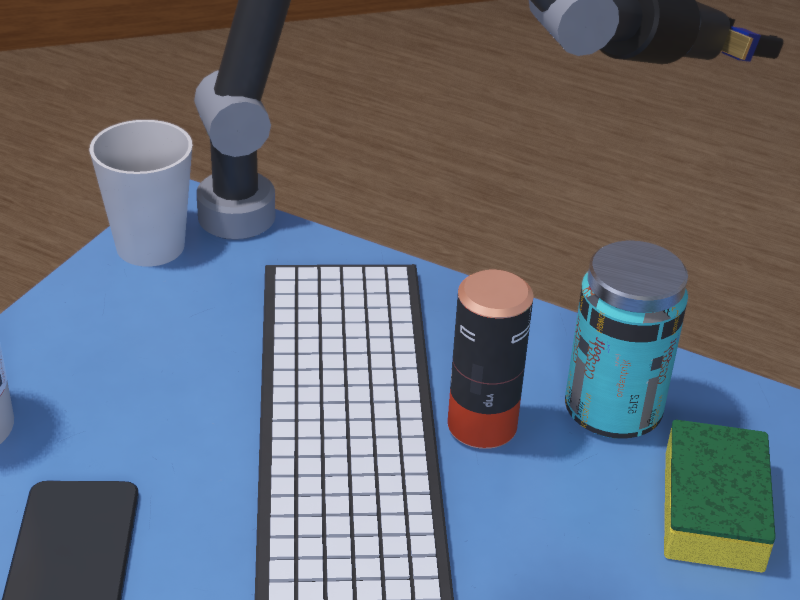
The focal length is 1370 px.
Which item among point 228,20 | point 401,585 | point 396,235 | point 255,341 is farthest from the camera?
point 228,20

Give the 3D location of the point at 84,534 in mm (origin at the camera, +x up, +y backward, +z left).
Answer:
(-160, -934, 215)

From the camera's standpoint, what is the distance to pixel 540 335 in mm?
1132

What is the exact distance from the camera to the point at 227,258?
1.199 metres

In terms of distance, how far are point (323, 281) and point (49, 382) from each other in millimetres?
239

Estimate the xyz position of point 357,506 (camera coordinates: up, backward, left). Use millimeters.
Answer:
(-143, -951, 30)

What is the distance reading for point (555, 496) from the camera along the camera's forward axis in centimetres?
98.9

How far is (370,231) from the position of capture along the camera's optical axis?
8.661 feet

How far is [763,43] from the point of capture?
1.267 meters

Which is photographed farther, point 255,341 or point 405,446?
point 255,341

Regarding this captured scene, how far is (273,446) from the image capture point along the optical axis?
994 millimetres

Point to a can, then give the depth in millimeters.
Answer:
(489, 358), 964 millimeters

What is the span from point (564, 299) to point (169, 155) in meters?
1.407

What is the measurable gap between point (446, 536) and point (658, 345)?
0.669ft

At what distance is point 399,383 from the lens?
105.3cm

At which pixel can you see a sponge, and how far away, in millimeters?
(718, 496), 946 millimeters

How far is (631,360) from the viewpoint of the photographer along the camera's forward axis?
3.224ft

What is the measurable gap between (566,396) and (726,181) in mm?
1881
